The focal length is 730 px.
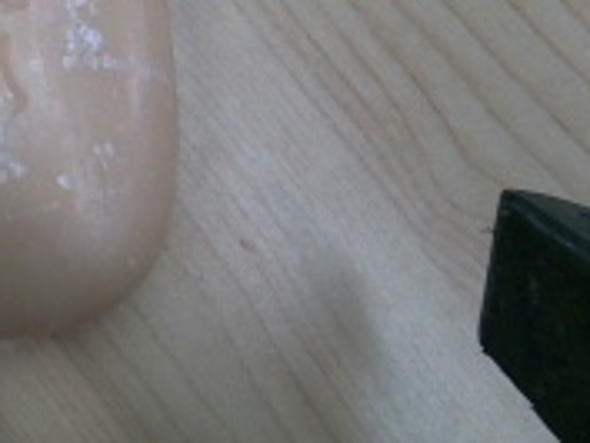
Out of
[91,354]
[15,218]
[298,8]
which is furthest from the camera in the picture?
[298,8]

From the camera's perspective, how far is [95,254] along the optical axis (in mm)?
105

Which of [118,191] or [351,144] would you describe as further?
[351,144]

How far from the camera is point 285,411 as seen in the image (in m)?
0.129

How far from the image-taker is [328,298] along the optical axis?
135 millimetres

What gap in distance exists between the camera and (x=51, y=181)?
101 millimetres

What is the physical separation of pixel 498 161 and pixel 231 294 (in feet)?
0.188

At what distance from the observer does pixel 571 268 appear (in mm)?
87

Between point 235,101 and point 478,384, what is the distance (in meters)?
0.067

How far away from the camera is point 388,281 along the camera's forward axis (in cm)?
13.7

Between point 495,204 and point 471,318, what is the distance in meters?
0.022

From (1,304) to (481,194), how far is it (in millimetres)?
90

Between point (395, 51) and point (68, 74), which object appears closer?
point (68, 74)

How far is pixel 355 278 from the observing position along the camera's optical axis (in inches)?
5.37

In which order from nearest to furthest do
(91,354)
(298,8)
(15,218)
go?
(15,218)
(91,354)
(298,8)

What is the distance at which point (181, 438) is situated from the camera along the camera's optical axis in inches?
4.90

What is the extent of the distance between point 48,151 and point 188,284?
3.9cm

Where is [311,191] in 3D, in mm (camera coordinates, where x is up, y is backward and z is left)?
(6, -137, -3)

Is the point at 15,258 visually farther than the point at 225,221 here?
No

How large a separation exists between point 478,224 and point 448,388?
0.031m

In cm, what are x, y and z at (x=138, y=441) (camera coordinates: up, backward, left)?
(-3.8, -12.3, 2.7)

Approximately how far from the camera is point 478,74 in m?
0.149

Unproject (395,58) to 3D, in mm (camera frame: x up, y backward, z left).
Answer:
(32, -146, -19)
